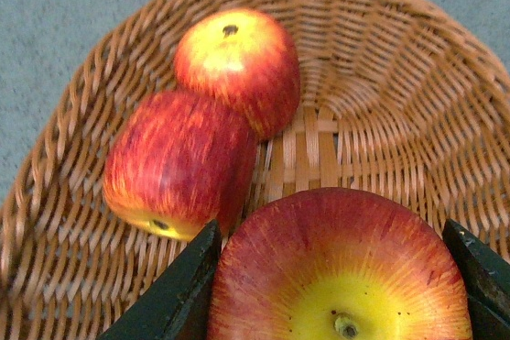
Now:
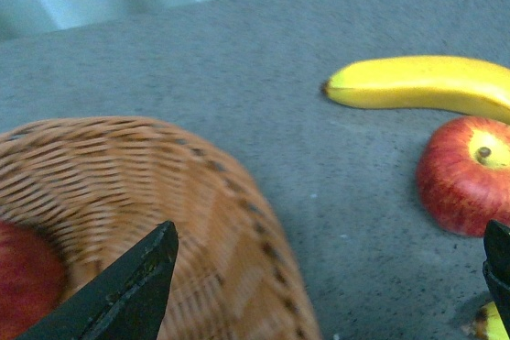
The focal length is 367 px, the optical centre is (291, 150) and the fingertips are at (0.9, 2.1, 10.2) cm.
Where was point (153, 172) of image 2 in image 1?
[397, 49]
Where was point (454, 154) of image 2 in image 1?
out of view
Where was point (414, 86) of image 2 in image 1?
out of view
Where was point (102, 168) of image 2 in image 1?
[351, 28]
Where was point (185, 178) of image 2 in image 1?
[433, 64]
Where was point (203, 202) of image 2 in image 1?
[444, 93]
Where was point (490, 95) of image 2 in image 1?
out of view
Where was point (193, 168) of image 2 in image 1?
[454, 56]
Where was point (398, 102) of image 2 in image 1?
out of view
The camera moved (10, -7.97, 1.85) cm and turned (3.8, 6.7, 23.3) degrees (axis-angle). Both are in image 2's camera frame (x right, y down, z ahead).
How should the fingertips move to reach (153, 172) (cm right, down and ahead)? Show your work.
In image 1: (397, 49)
Lens distortion: small
Corrected for the turn = (397, 49) rotated by (-3.8, -6.7, -23.3) degrees = (310, 52)
Disparity in x = 310 - 153 = 157 px
Pixels from centre = 310 - 291 = 19 px
Depth = (focal length * move right - pixels from centre * move ahead) / disparity = (367 * 10 - 19 * 1.85) / 157 = (3670 - 35.15) / 157 = 3634.85 / 157 = 23.2 cm
Right of the camera = (x - centre x) * depth / focal length = (153 - 291) * 23.2 / 367 = -8.7 cm
Down from the camera = (y - centre y) * depth / focal length = (172 - 150) * 23.2 / 367 = 1.4 cm
Offset = (right, down, depth) - fingertips = (-8.7, 1.4, 23.2) - (0.9, 2.1, 10.2) = (-9.6, -0.7, 13.0) cm
Between the fingers? no
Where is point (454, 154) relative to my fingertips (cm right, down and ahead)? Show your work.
In image 1: out of view, so can't triangulate
Estimated depth ≈ 20.6 cm
Right of the camera = (x - centre x) * depth / focal length = (454 - 291) * 20.6 / 367 = 9.1 cm
Down from the camera = (y - centre y) * depth / focal length = (154 - 150) * 20.6 / 367 = 0.2 cm
Offset = (right, down, depth) - fingertips = (9.1, 0.2, 20.6) - (0.9, 2.1, 10.2) = (8.2, -1.9, 10.4) cm
Between the fingers? no
